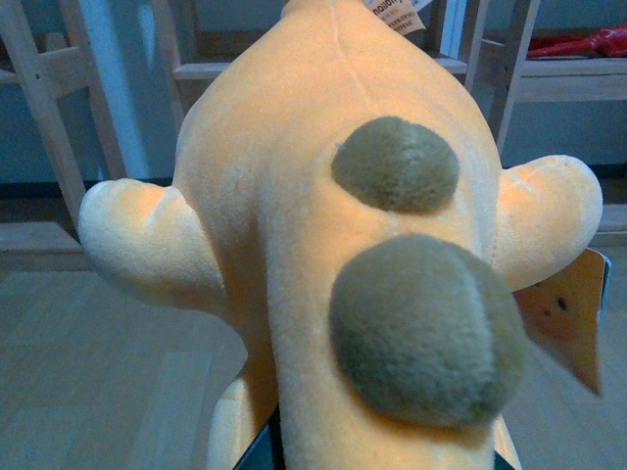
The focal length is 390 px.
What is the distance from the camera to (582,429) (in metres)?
0.658

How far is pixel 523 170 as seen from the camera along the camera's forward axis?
0.132 metres

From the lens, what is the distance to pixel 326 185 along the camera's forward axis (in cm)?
6.5

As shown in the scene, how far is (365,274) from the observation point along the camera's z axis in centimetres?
5.5

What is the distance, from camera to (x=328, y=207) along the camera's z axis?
6.3cm

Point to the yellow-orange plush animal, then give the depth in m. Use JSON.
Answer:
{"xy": [294, 196], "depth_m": 0.070}

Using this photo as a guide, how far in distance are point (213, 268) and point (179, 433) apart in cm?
64.3

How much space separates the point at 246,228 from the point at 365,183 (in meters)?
0.040

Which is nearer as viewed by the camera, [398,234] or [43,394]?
[398,234]

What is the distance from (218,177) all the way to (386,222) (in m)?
0.058

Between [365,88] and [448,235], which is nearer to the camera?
[448,235]

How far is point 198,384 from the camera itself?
0.722 metres

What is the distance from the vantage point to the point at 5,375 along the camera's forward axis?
0.752m

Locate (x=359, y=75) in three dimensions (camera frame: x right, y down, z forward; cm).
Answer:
(1.1, -4.1, 9.8)

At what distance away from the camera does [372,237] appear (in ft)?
0.195

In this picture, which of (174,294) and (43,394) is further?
(43,394)

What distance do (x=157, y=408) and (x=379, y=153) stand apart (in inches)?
29.75

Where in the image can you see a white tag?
(397,15)

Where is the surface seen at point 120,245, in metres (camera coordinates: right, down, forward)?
(-0.055, 0.002, 0.111)
